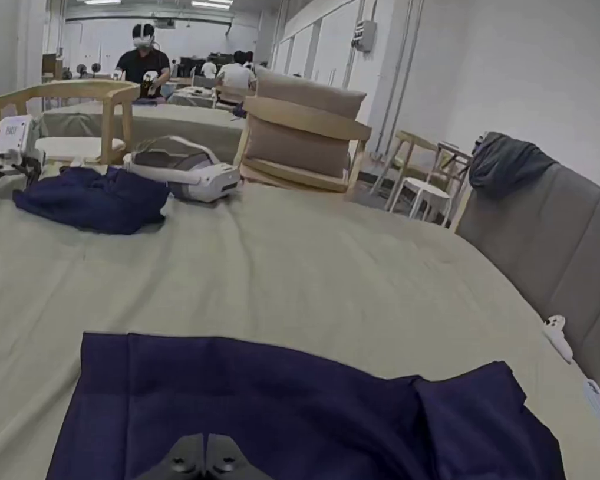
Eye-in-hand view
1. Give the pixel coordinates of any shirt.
314,449
